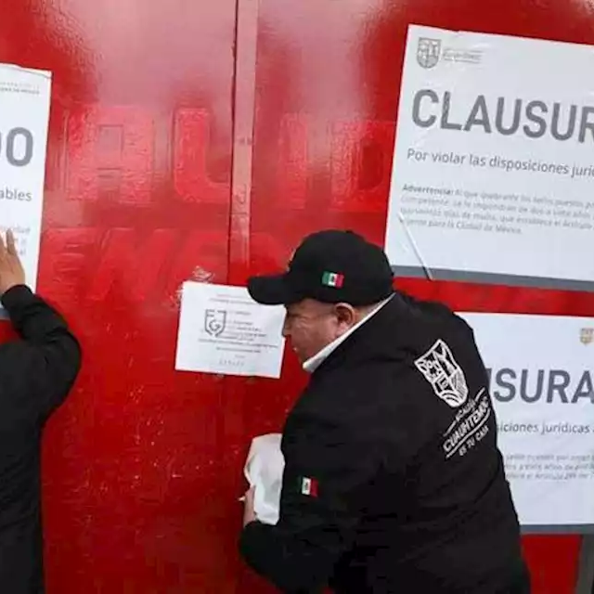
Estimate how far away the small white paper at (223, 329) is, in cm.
182.7
